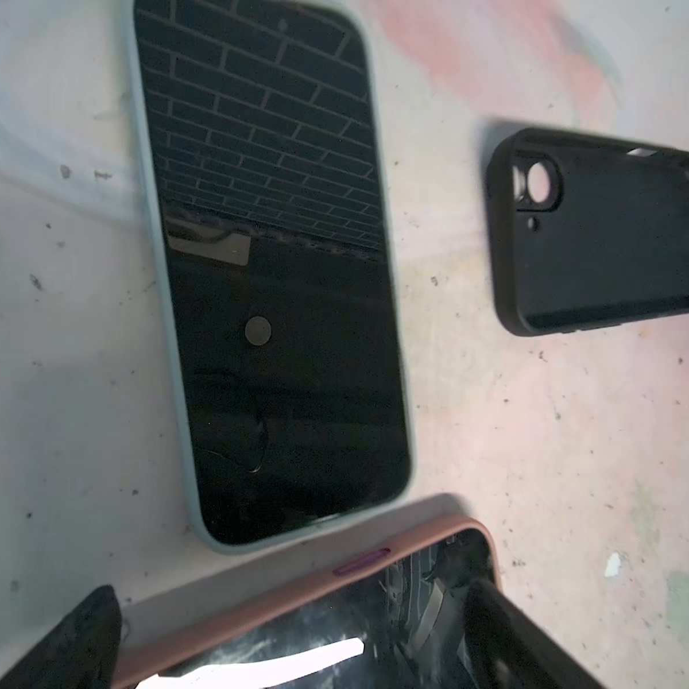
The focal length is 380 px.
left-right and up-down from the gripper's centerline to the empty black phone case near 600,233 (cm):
right: 14.2; up: 6.4
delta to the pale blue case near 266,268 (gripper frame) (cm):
left: 0.6; up: 6.3; forward: 5.1
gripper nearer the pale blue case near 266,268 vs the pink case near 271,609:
pink case
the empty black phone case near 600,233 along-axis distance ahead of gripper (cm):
11.8
